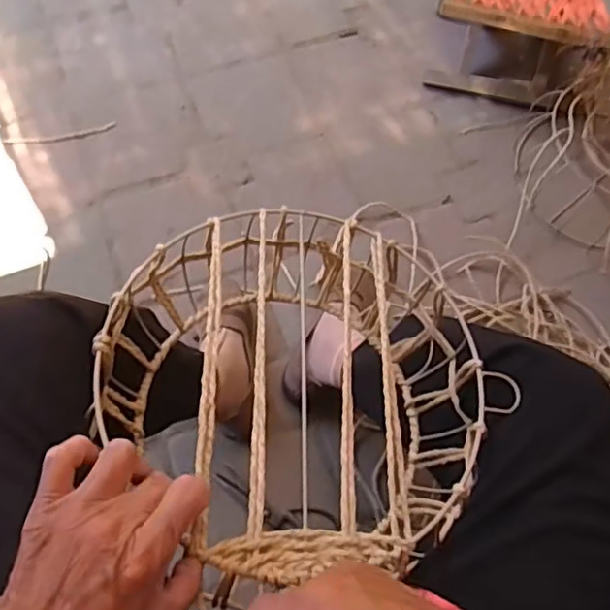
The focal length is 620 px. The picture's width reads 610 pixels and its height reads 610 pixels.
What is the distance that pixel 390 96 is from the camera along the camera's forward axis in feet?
3.745

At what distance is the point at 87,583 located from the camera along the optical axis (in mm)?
321

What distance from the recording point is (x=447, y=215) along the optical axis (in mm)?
1039

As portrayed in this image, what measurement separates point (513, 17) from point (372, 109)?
0.281 metres

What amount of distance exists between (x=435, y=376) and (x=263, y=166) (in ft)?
2.011

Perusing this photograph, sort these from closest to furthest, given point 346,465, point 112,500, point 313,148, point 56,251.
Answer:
point 112,500 → point 346,465 → point 56,251 → point 313,148

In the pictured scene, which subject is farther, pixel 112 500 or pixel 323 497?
pixel 323 497

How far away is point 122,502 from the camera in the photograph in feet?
1.128

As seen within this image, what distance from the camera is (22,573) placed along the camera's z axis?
0.331 meters

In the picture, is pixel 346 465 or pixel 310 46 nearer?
pixel 346 465

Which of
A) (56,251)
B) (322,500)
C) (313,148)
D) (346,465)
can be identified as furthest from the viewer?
(313,148)

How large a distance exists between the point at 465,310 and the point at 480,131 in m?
0.377

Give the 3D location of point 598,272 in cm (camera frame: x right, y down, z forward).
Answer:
(48.4, -5.4, 100.6)

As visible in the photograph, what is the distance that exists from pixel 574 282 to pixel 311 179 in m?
0.474

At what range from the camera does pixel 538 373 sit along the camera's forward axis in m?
0.474

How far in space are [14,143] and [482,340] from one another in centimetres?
89.8

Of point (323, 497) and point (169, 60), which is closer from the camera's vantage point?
point (323, 497)

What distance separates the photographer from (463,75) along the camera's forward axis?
114.5 centimetres

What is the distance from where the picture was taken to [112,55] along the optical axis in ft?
3.773

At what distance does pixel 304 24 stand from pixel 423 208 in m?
0.474

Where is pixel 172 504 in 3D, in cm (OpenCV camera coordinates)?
(-7.2, 10.7, 34.1)

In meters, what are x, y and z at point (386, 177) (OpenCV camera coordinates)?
(0.143, -0.223, 1.063)

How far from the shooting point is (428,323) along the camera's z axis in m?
0.584
